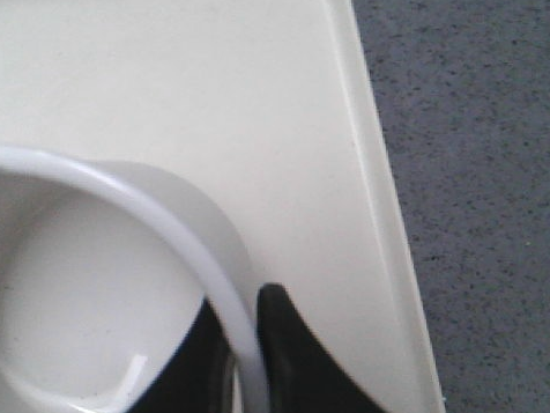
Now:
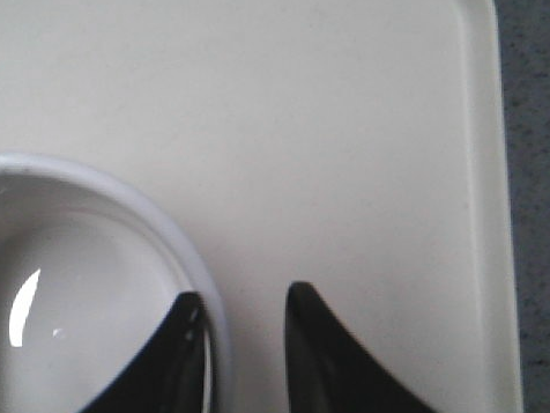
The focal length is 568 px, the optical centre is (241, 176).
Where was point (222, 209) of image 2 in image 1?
[156, 174]
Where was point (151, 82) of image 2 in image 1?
[83, 81]
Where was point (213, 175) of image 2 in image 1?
[145, 147]
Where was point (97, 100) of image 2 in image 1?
[40, 100]
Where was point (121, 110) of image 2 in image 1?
[62, 106]
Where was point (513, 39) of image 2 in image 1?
[370, 11]
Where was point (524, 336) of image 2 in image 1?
[415, 239]
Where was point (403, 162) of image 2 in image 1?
[298, 117]
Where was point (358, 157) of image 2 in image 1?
[261, 118]
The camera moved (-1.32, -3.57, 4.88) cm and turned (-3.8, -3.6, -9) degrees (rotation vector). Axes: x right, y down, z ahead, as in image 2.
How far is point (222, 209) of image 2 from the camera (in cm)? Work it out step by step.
In image 1: (156, 174)
Lens distortion: small
Without the rotation = (156, 174) rotated by (3.8, 3.6, 9) degrees = (196, 126)
Shift in y = 126 - 209 = -83 px
Pixels from centre = 126 - 176 = -50 px
Depth = (focal length * move down - pixels from centre * move ahead) / shift = (568 * (-3.57) - (-50) * 4.88) / (-83) = (-2027.76 - (-244)) / (-83) = -1783.76 / (-83) = 21.5 cm
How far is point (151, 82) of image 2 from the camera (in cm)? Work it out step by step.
In image 1: (83, 81)
Lens distortion: small
Without the rotation = (83, 81) rotated by (3.8, 3.6, 9) degrees = (138, 23)
Shift in y = 23 - 82 = -59 px
Pixels from centre = 23 - 176 = -153 px
Depth = (focal length * move down - pixels from centre * move ahead) / shift = (568 * (-3.57) - (-153) * 4.88) / (-59) = (-2027.76 - (-746.64)) / (-59) = -1281.12 / (-59) = 21.7 cm
